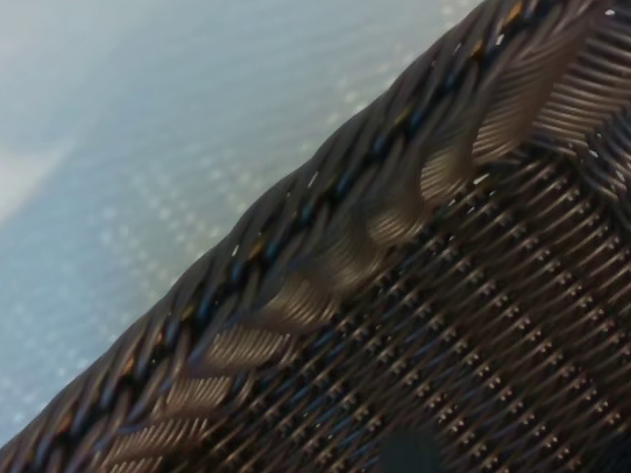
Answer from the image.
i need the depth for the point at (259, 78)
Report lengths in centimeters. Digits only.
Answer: 22
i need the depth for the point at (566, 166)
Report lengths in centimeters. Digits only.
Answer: 23
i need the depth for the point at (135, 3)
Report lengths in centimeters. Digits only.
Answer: 22
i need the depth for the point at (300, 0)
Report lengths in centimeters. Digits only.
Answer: 22
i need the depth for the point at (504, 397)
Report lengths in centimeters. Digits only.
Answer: 23
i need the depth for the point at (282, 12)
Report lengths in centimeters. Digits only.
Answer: 22
